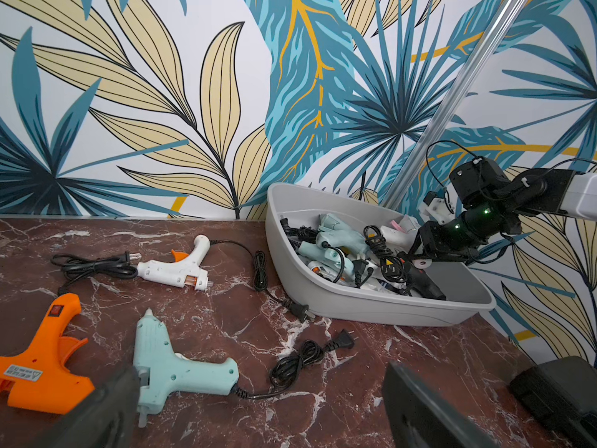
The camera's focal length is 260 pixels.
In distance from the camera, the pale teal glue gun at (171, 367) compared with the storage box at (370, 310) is closer.
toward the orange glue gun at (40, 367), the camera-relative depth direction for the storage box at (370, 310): closer
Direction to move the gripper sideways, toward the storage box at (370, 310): right.
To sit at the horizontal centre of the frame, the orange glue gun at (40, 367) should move right.
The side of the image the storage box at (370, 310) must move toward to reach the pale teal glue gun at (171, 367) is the left.
